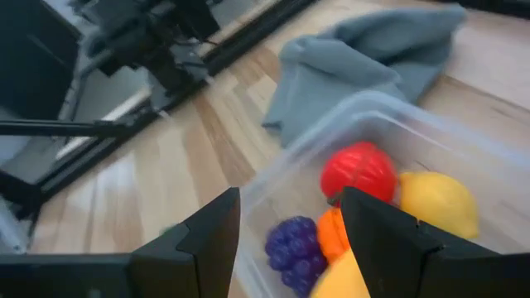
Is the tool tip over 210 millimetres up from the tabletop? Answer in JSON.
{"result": false}
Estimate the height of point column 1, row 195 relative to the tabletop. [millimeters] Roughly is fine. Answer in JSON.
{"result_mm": 66}
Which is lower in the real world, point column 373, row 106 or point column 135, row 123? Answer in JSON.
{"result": "point column 135, row 123"}
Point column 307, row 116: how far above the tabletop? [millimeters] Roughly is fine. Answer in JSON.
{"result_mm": 48}
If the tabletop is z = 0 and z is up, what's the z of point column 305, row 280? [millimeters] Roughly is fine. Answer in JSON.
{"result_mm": 44}
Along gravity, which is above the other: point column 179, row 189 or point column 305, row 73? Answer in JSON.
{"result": "point column 305, row 73"}
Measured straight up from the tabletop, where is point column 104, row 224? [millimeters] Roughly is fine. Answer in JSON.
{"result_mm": 0}
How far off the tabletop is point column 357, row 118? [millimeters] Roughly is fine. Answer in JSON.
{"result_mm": 57}
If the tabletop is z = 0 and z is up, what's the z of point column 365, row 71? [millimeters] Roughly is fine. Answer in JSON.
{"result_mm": 50}
